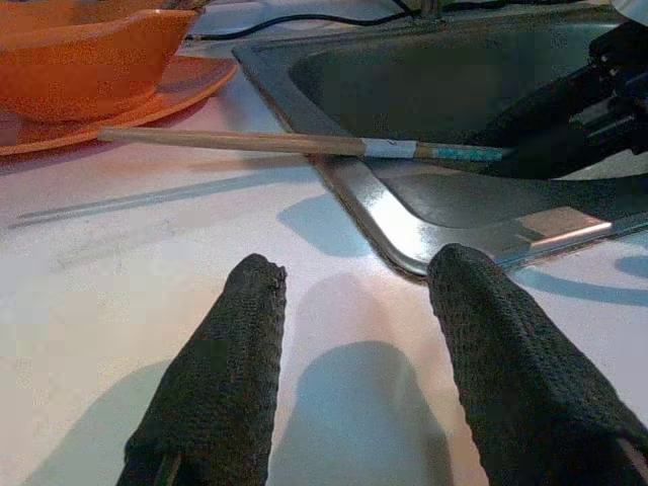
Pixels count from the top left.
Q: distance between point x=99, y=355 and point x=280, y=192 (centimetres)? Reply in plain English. Measured in 3D, the distance from point x=99, y=355 to point x=280, y=192 is 10.2 cm.
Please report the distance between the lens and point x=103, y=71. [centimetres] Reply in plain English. Point x=103, y=71 lies at roughly 23.6 cm from the camera.
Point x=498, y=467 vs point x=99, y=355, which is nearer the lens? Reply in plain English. Measured from the camera, the closer of point x=498, y=467 and point x=99, y=355 is point x=498, y=467.
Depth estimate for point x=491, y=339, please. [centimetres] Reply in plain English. The distance between the camera and point x=491, y=339 comes out to 7.2 cm.
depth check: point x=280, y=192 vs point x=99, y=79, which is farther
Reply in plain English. Comparing point x=99, y=79 and point x=280, y=192, the more distant object is point x=99, y=79.
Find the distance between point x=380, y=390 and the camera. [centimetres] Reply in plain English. Point x=380, y=390 is at a depth of 10.9 cm.
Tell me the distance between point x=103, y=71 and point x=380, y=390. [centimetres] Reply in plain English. As the crow flies, point x=103, y=71 to point x=380, y=390 is 23.8 cm.
